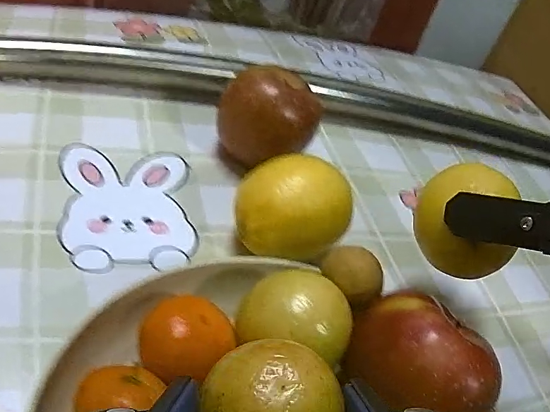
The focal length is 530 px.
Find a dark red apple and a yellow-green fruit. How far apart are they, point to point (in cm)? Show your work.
Dark red apple: pixel (268, 114), depth ≈ 28.5 cm
Yellow-green fruit: pixel (295, 314), depth ≈ 19.4 cm
Offset in the image plane ≈ 10.2 cm
Depth offset = 28.5 - 19.4 = 9.1 cm
Straight-line distance = √(offset in the image plane² + depth offset²) = √(10.2² + 9.1²) = 13.7 cm
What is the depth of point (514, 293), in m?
0.322
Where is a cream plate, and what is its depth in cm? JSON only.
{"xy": [97, 346], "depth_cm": 18.3}
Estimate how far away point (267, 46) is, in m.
0.457
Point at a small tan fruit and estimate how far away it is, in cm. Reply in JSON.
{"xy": [351, 269], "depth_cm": 22.0}
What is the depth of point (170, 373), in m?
0.182
